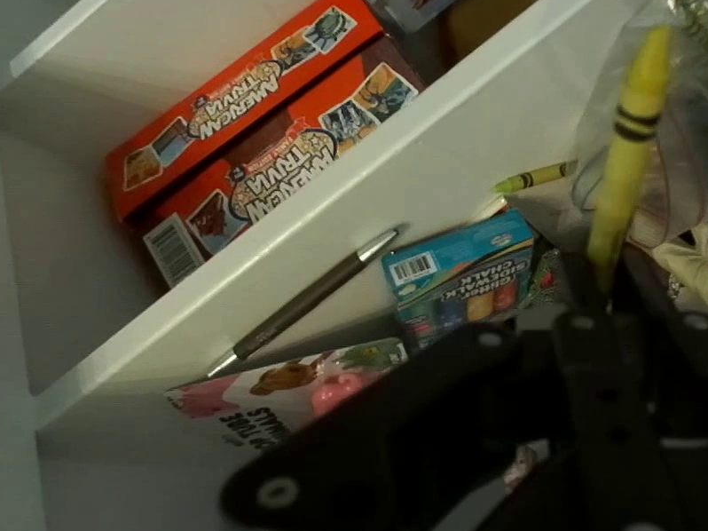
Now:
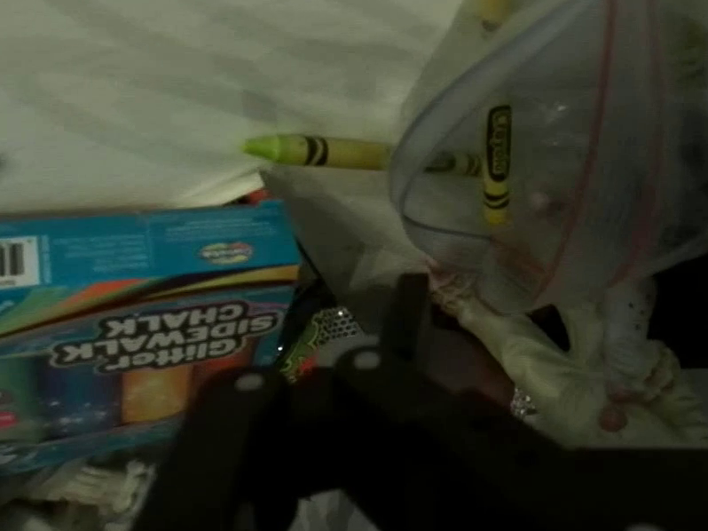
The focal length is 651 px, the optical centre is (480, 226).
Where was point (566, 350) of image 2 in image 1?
[693, 245]
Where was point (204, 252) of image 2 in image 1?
[492, 242]
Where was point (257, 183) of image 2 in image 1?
[503, 201]
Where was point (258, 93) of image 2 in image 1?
[498, 167]
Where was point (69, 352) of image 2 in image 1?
[447, 294]
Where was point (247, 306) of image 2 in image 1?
[513, 261]
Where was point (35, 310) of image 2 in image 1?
[437, 280]
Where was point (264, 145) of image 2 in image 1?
[503, 185]
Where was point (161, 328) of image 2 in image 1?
[480, 278]
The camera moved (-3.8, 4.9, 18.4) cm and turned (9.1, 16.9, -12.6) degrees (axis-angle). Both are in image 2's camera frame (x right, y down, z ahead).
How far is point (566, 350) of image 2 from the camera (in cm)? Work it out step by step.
In image 1: (693, 245)
Lens distortion: small
With the camera's turn undone = (693, 245) rotated by (-9.1, -16.9, 12.6) degrees = (477, 371)
Disparity in x = 477 - 566 = -89 px
Pixels from centre = 477 - 480 = -3 px
Depth = (focal length * move right - pixels from centre * move ahead) / disparity = (651 * (-3.8) - (-3) * 18.4) / (-89) = (-2473.8 - (-55.2)) / (-89) = -2418.6 / (-89) = 27.2 cm
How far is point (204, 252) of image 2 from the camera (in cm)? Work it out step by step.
In image 1: (492, 242)
Lens distortion: small
With the camera's turn undone = (492, 242) rotated by (-9.1, -16.9, 12.6) degrees = (279, 330)
Disparity in y = 330 - 252 = 78 px
Pixels from centre = 330 - 226 = 104 px
Depth = (focal length * move down - pixels from centre * move ahead) / disparity = (651 * 4.9 - 104 * 18.4) / 78 = (3189.9 - 1913.6) / 78 = 1276.3 / 78 = 16.4 cm
